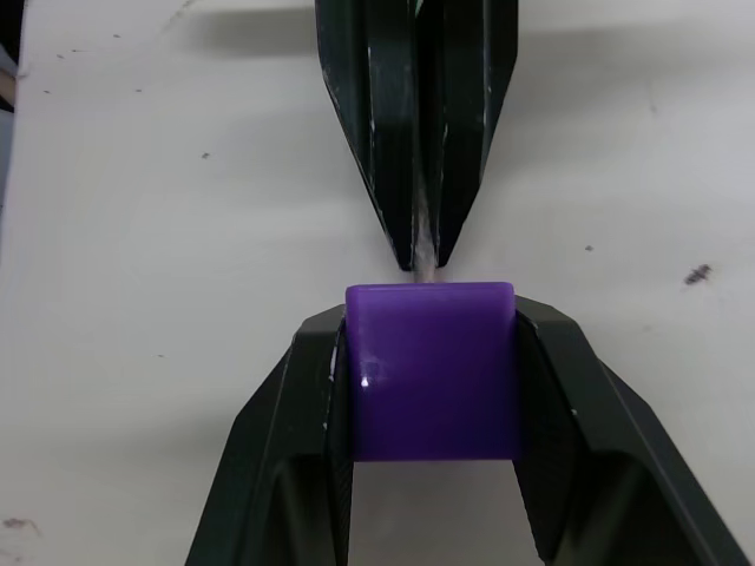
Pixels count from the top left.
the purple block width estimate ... 27 millimetres
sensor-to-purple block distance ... 77 millimetres
